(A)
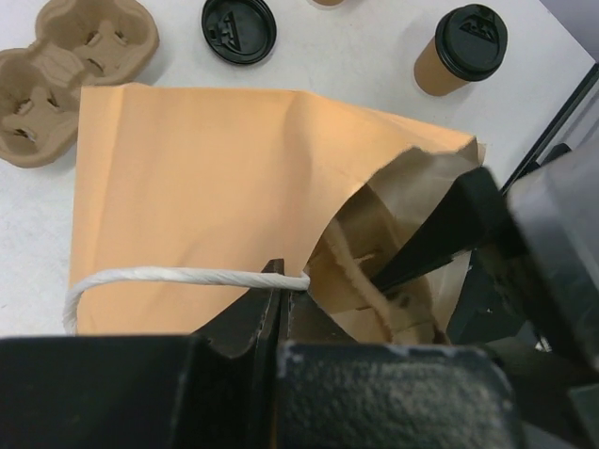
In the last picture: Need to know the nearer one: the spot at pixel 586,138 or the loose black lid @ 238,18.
the loose black lid @ 238,18
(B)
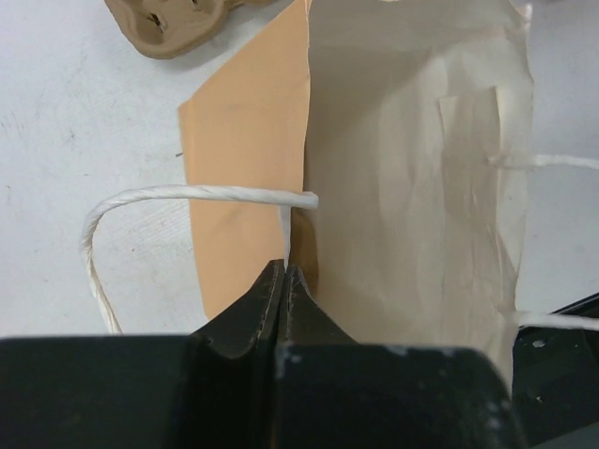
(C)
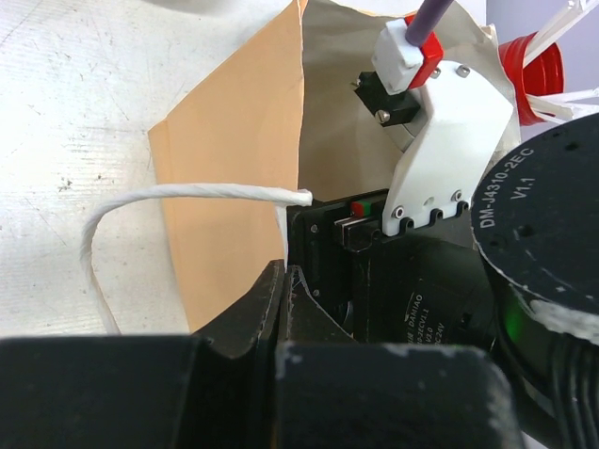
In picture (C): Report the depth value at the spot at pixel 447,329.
approx. 5.5 in
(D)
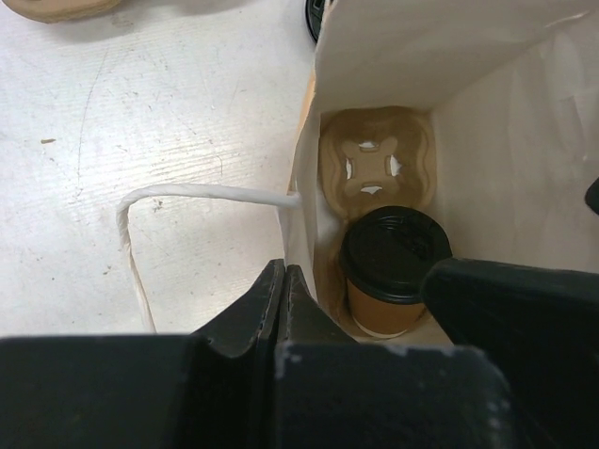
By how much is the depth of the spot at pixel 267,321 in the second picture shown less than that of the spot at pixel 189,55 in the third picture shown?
10.8 in
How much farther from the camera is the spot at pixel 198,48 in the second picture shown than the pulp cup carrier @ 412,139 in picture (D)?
2.8 in
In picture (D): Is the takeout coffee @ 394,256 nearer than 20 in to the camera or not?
yep
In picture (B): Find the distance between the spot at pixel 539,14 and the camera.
approx. 16.1 in
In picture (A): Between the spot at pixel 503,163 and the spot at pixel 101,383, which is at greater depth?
the spot at pixel 503,163
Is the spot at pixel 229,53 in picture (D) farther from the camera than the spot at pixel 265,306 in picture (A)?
yep
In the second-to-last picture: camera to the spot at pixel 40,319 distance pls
approx. 11.8 in
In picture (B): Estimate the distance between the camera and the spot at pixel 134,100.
approx. 16.3 in
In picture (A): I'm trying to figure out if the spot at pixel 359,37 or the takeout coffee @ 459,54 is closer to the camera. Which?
the takeout coffee @ 459,54
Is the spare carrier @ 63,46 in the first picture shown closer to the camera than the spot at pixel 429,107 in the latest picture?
nope
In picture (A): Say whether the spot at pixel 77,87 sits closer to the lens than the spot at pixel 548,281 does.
nope
